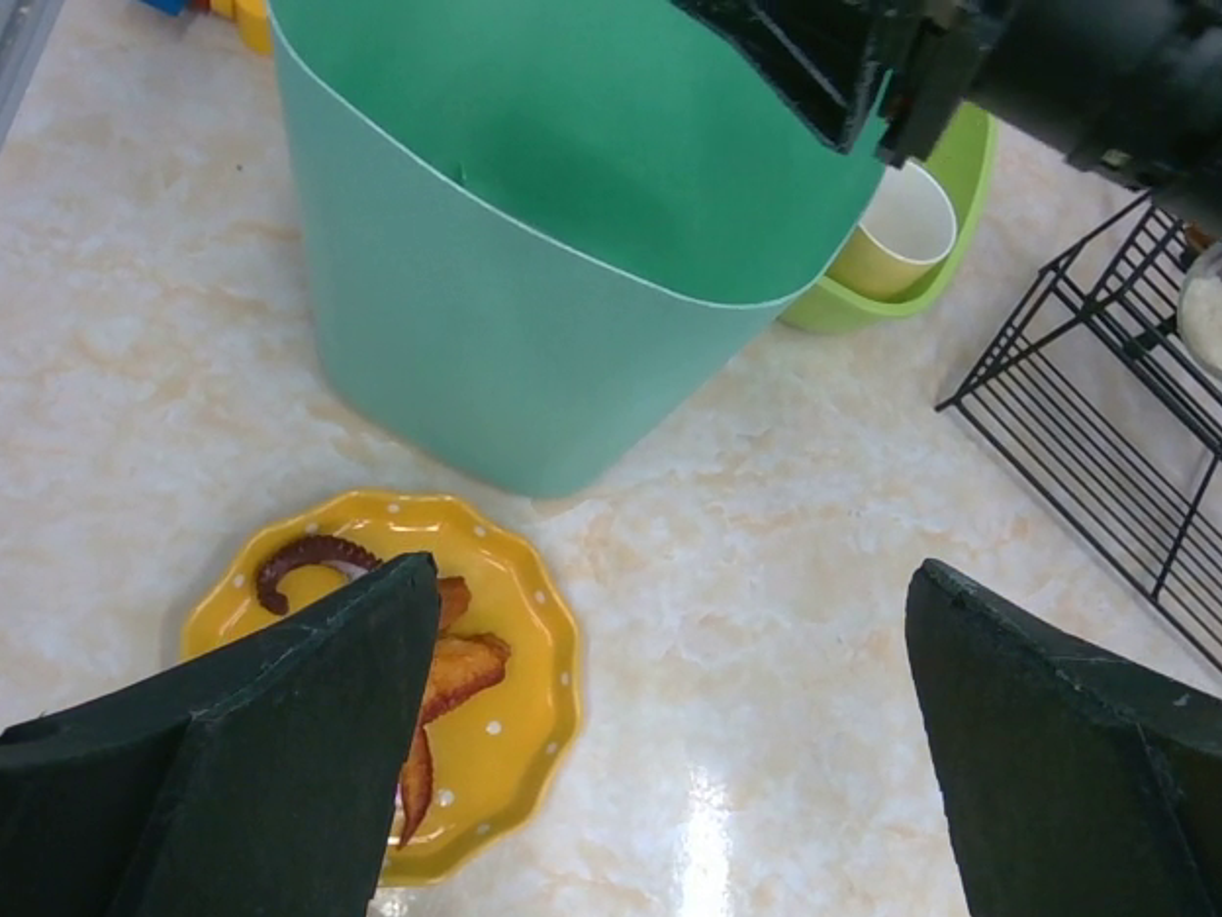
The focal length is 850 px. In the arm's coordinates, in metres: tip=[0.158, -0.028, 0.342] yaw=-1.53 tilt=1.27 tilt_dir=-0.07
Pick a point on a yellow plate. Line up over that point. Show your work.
Yellow plate: pixel (502, 735)
Spot straight below the gripper: (448, 731)
Gap right in the picture ≈ 0.027 m
Gap up in the picture ≈ -0.001 m
Picture right, in the arm's axes = (cos(yaw), sin(yaw)) = (cos(-1.53), sin(-1.53)) = (0.041, -0.999)
Picture up, in the arm's axes = (-sin(yaw), cos(yaw)) = (0.999, 0.041)
Move = gap right * picture right + gap up * picture up = 0.027 * (0.041, -0.999) + (-0.001) * (0.999, 0.041) = (0.000, -0.027) m
New position = tip + move = (0.158, -0.028) + (0.000, -0.027) = (0.158, -0.055) m
Length of the move = sqrt(0.000^2 + (-0.027)^2) = 0.027 m
Lined up to begin with (within 0.02 m)? 0.027 >= 0.02, so no
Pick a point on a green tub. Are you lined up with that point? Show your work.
Green tub: pixel (578, 206)
Spot straight below the gripper: (448, 731)
Gap right in the picture ≈ 0.047 m
Gap up in the picture ≈ 0.318 m
Picture right, in the arm's axes = (cos(yaw), sin(yaw)) = (cos(-1.53), sin(-1.53)) = (0.041, -0.999)
Picture up, in the arm's axes = (-sin(yaw), cos(yaw)) = (0.999, 0.041)
Move = gap right * picture right + gap up * picture up = 0.047 * (0.041, -0.999) + 0.318 * (0.999, 0.041) = (0.320, -0.034) m
New position = tip + move = (0.158, -0.028) + (0.320, -0.034) = (0.478, -0.062) m
Length of the move = sqrt(0.320^2 + (-0.034)^2) = 0.322 m
Lined up (within 0.02 m)? 0.322 >= 0.02, so no
